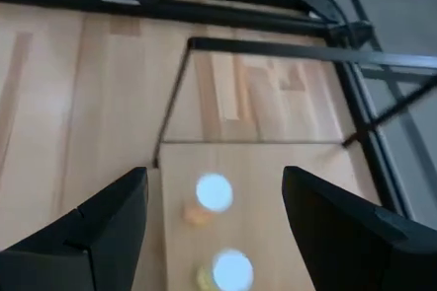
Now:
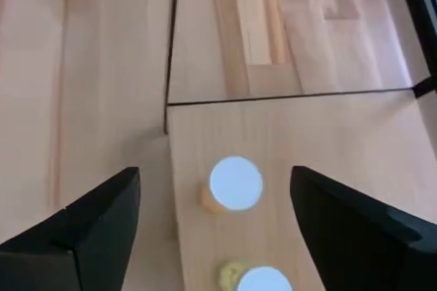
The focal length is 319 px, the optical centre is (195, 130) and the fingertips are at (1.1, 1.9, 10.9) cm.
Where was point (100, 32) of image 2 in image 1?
[105, 83]
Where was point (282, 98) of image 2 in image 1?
[247, 143]
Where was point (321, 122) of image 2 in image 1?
[276, 161]
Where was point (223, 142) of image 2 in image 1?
[203, 172]
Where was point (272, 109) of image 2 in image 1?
[240, 151]
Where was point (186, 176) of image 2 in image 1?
[173, 196]
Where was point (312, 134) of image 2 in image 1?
[270, 170]
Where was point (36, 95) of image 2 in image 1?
[48, 128]
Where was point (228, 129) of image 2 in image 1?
[206, 164]
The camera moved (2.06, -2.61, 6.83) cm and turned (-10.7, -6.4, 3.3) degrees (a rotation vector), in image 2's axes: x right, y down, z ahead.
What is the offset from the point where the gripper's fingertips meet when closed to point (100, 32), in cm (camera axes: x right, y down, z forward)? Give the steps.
In image 1: (105, 83)
Lens distortion: small
Without the rotation = (105, 83) rotated by (10.7, 6.4, -3.3) degrees = (135, 26)
Disparity in x = 135 - 100 = 35 px
Pixels from centre = 135 - 195 = -60 px
Depth = (focal length · move right - pixels from centre · move ahead) / disparity = (319 · 2.06 - (-60) · 6.83) / 35 = (657.14 - (-409.8)) / 35 = 1066.94 / 35 = 30.5 cm
Right of the camera ≈ -9.2 cm
Down from the camera ≈ -9.6 cm
From the fingertips = (right, down, depth) - fingertips = (-9.2, -9.6, 30.5) - (1.1, 1.9, 10.9) = (-10.3, -11.5, 19.6) cm
Between the fingers? no
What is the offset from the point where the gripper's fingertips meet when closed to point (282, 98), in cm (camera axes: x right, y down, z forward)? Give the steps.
In image 1: (247, 143)
Lens distortion: small
Without the rotation = (247, 143) rotated by (10.7, 6.4, -3.3) degrees = (284, 78)
Disparity in y = 78 - 98 = -20 px
Pixels from centre = 78 - 130 = -52 px
Depth = (focal length · move down - pixels from centre · move ahead) / disparity = (319 · (-2.61) - (-52) · 6.83) / (-20) = (-832.59 - (-355.16)) / (-20) = -477.43 / (-20) = 23.9 cm
Right of the camera = (x - centre x) · depth / focal length = (282 - 195) · 23.9 / 319 = 6.5 cm
Down from the camera = (y - centre y) · depth / focal length = (98 - 130) · 23.9 / 319 = -2.4 cm
From the fingertips = (right, down, depth) - fingertips = (6.5, -2.4, 23.9) - (1.1, 1.9, 10.9) = (5.4, -4.3, 13.0) cm
Between the fingers? no
